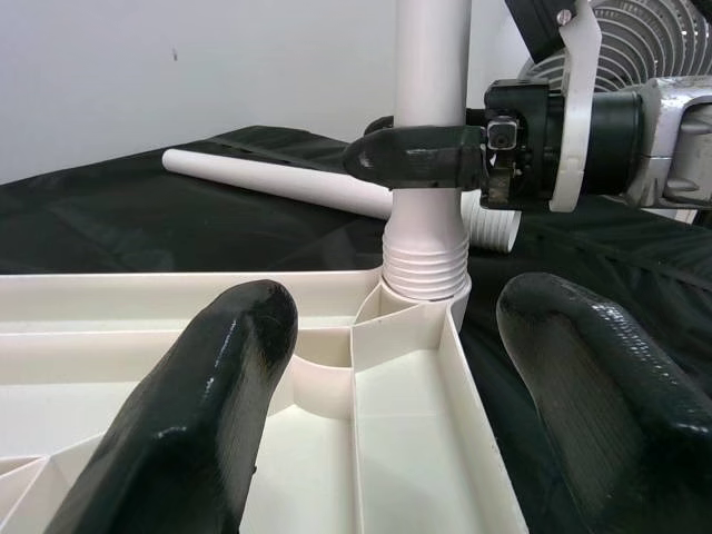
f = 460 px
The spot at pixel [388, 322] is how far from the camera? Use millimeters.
218 millimetres.

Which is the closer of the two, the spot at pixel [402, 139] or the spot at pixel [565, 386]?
The spot at pixel [565, 386].

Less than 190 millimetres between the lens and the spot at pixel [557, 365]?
Yep.

